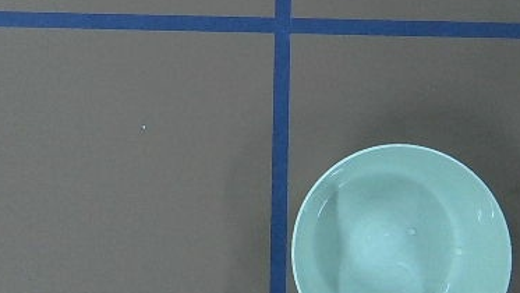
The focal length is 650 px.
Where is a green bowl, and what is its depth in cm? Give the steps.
Pixel: (402, 249)
Opposite edges: (292, 255), (510, 255)
Apparent size = 510 - 292 = 218 px
True size ~ 12.3 cm
Distance from the camera = focal length * true size / apparent size = 650 * 12.3 / 218 = 36.7 cm
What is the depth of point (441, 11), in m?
0.414
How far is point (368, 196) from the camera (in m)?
0.401
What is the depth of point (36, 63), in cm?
41.5
